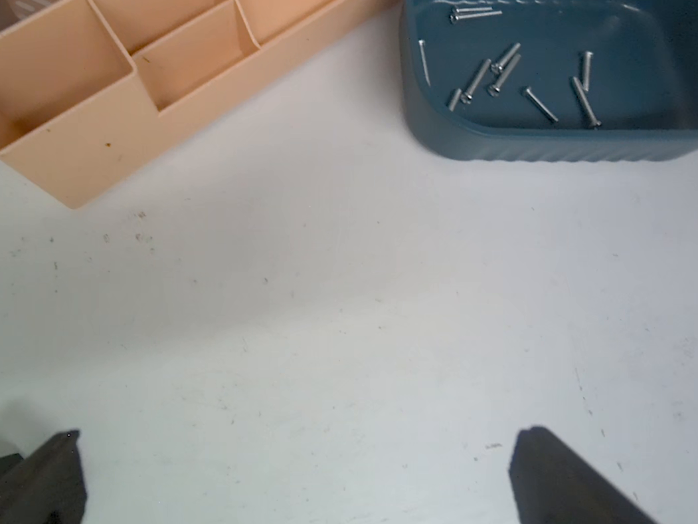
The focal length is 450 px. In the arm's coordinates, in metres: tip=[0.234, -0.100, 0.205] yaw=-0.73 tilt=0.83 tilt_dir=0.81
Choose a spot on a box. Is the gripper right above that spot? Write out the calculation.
Box: pixel (570, 147)
Spot straight below the gripper: (293, 404)
Offset right in the image ≈ 0.182 m
Offset up in the image ≈ 0.149 m
Image right, in the arm's axes = (cos(yaw), sin(yaw)) = (cos(-0.73), sin(-0.73)) = (0.745, -0.667)
Image up, in the arm's axes = (-sin(yaw), cos(yaw)) = (0.667, 0.745)
Move = offset right × image right + offset up × image up = 0.182 × (0.745, -0.667) + 0.149 × (0.667, 0.745) = (0.235, -0.010) m
New position = tip + move = (0.234, -0.100) + (0.235, -0.010) = (0.469, -0.110) m
Length of the move = √(0.235² + (-0.010)²) = 0.235 m
Lined up (within 0.02 m)? 0.235 ≥ 0.02, so no
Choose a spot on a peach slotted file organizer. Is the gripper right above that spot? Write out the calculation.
Peach slotted file organizer: pixel (103, 150)
Spot straight below the gripper: (293, 404)
Offset right in the image ≈ -0.119 m
Offset up in the image ≈ 0.136 m
Image right, in the arm's axes = (cos(yaw), sin(yaw)) = (cos(-0.73), sin(-0.73)) = (0.745, -0.667)
Image up, in the arm's axes = (-sin(yaw), cos(yaw)) = (0.667, 0.745)
Move = offset right × image right + offset up × image up = -0.119 × (0.745, -0.667) + 0.136 × (0.667, 0.745) = (0.002, 0.181) m
New position = tip + move = (0.234, -0.100) + (0.002, 0.181) = (0.236, 0.081) m
Length of the move = √(0.002² + 0.181²) = 0.181 m
Lined up (within 0.02 m)? 0.181 ≥ 0.02, so no
